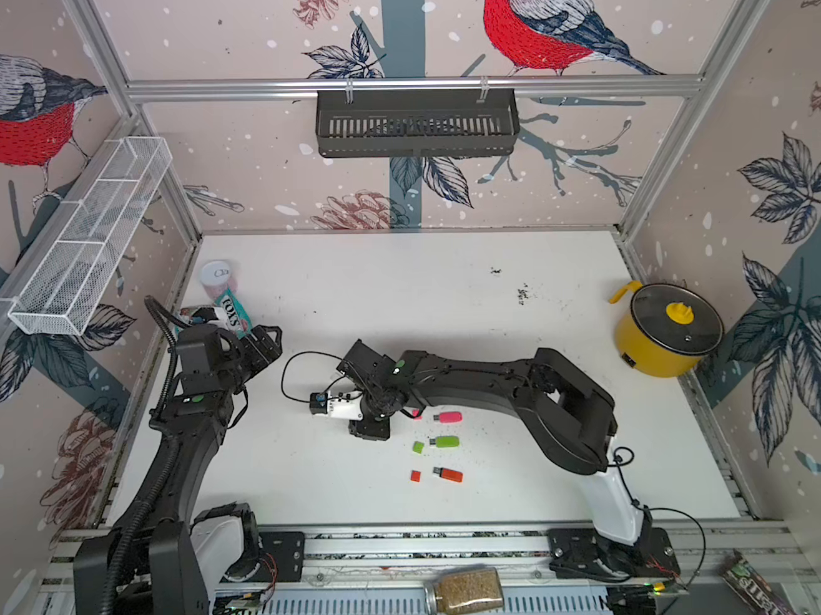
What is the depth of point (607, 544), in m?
0.658
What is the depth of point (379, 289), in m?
1.102
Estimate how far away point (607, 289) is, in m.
1.108
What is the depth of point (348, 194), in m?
1.199
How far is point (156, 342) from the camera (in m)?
1.076
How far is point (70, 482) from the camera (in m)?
0.798
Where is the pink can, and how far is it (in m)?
(217, 277), 1.075 m
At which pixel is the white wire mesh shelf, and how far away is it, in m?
(88, 234), 0.800 m
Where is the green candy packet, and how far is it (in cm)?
(243, 315), 103.6 cm
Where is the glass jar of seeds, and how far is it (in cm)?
(465, 590), 67.7 cm
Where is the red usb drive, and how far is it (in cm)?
(439, 471), 83.3 cm
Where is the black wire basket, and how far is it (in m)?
(399, 122), 1.081 m
